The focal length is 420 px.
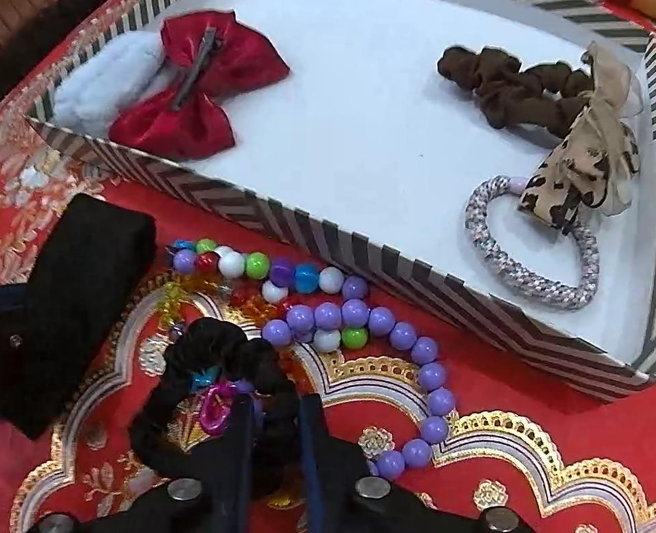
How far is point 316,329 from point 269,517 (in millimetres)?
68

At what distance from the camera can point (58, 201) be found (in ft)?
0.677

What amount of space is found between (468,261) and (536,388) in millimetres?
54

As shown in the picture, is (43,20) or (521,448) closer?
(521,448)

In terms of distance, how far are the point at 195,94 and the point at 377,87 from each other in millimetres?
95

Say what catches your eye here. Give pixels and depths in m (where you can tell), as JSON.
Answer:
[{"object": "striped tray", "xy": [236, 206], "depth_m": 0.154}, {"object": "red bow clip", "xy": [202, 91], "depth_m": 0.199}, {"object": "leopard bow", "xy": [582, 159], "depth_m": 0.134}, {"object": "silver bracelet", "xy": [528, 240]}, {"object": "brown scrunchie", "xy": [515, 87], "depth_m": 0.174}]

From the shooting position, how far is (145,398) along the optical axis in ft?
0.485

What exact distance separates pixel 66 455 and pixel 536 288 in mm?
199

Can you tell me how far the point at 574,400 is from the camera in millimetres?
129

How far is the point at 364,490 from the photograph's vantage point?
0.249 feet

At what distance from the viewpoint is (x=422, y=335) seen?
147mm

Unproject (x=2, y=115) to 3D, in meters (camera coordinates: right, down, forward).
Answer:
(-0.288, -0.149, 0.279)

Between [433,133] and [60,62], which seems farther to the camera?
[60,62]

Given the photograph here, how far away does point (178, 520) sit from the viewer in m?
0.065

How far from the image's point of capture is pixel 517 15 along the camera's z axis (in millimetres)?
224

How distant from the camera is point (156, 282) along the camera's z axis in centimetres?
17.1

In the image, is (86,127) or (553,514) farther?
(86,127)

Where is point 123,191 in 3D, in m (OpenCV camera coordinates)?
(-0.106, -0.041, 0.200)
